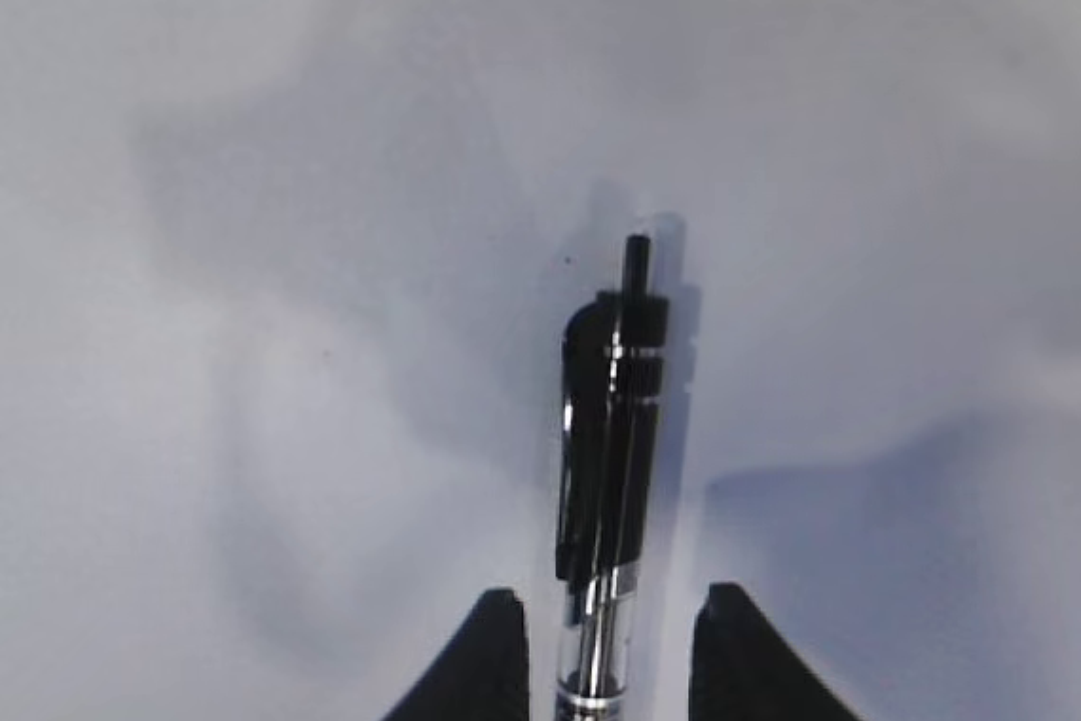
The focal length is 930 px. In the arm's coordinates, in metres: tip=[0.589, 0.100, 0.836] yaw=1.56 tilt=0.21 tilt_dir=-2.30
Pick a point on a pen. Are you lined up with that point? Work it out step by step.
Pen: pixel (607, 568)
Going straight down, the gripper lands at: (623, 537)
Offset right in the image ≈ -0.002 m
Offset up in the image ≈ -0.005 m
Image right, in the arm's axes = (cos(yaw), sin(yaw)) = (cos(1.56), sin(1.56)) = (0.011, 1.000)
Image up, in the arm's axes = (-sin(yaw), cos(yaw)) = (-1.000, 0.011)
Move = offset right * image right + offset up * image up = -0.002 * (0.011, 1.000) + (-0.005) * (-1.000, 0.011) = (0.005, -0.002) m
New position = tip + move = (0.589, 0.100) + (0.005, -0.002) = (0.594, 0.098) m
Length of the move = sqrt(0.005^2 + (-0.002)^2) = 0.005 m
Lined up (within 0.02 m)? 0.005 < 0.02, so yes
